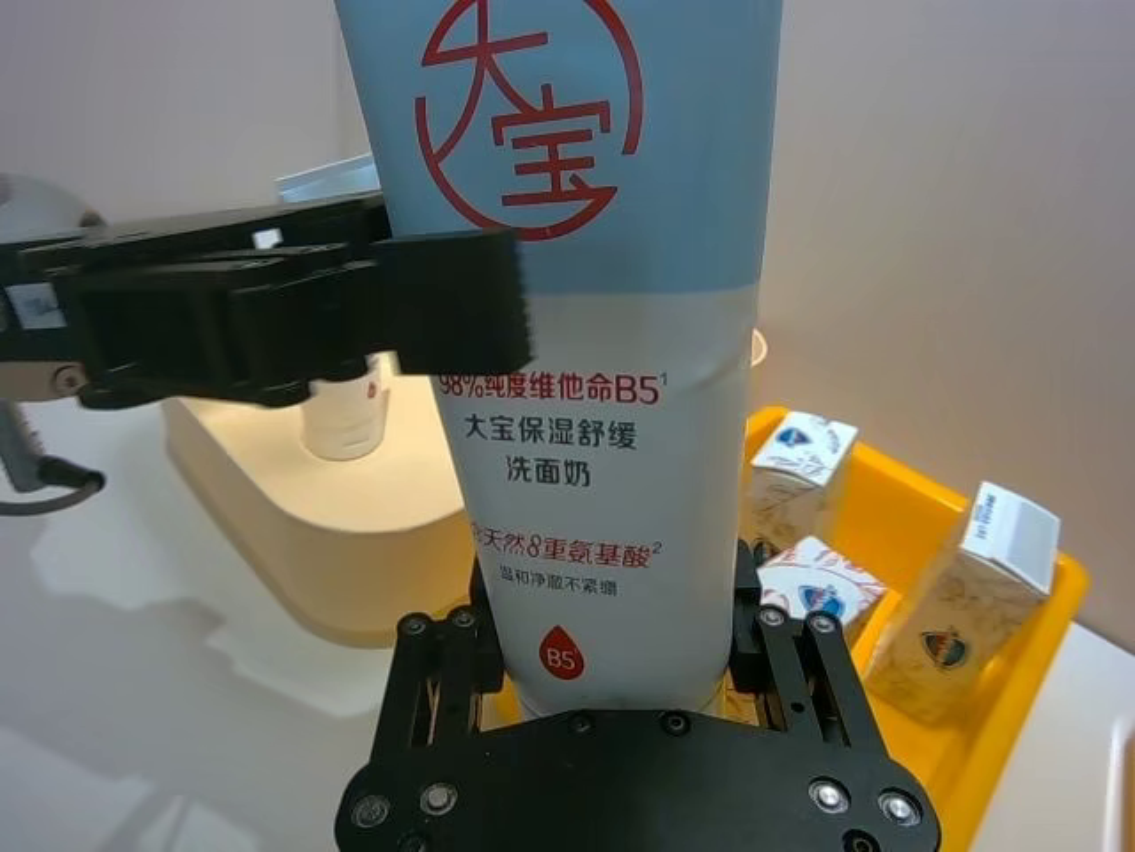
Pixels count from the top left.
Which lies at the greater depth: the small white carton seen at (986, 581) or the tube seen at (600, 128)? The small white carton
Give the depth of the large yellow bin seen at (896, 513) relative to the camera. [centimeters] 38 centimeters
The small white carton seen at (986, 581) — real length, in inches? 4 inches
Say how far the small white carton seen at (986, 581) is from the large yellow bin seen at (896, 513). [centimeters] 10 centimeters
